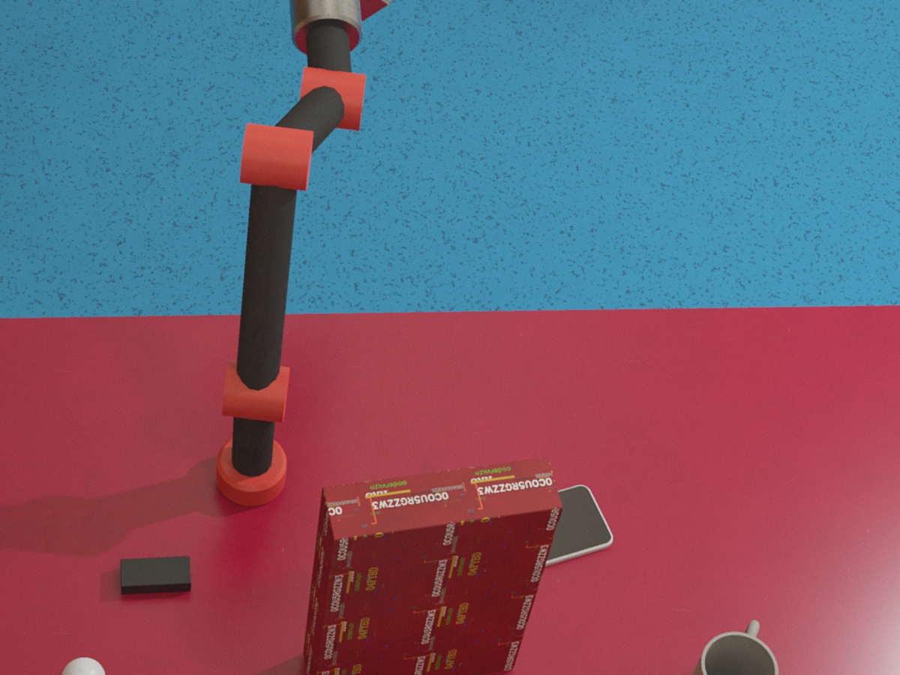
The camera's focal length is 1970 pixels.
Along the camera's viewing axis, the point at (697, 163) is 3.17 m out.
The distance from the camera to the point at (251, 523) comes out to 1.94 m.
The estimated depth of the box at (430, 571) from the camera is 1.68 m.
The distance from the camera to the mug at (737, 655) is 1.85 m.
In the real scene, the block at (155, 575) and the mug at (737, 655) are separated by 0.56 m, point to point.
